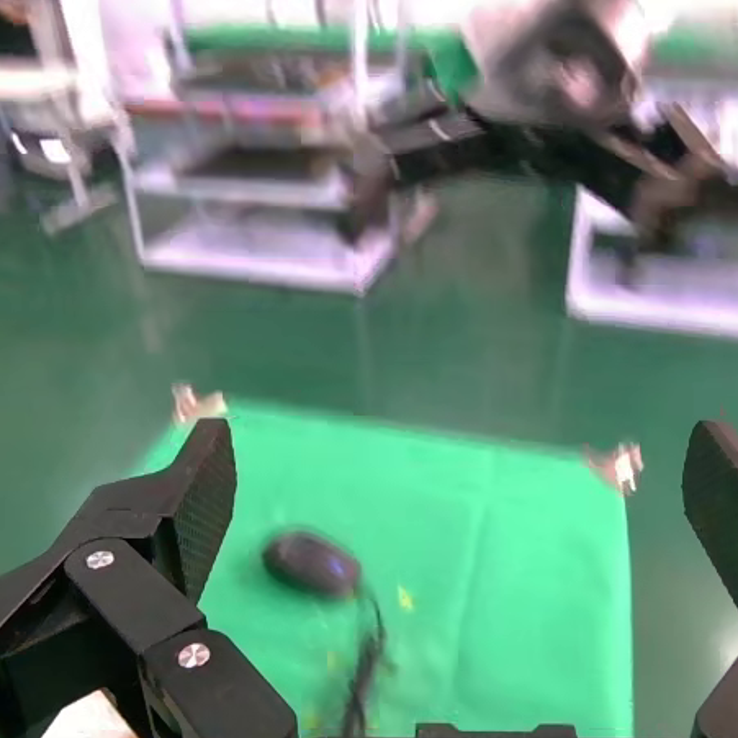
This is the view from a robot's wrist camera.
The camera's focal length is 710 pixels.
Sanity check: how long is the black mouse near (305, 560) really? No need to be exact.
10 cm.

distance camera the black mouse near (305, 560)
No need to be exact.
68 cm.

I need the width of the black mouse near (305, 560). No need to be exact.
5 cm.

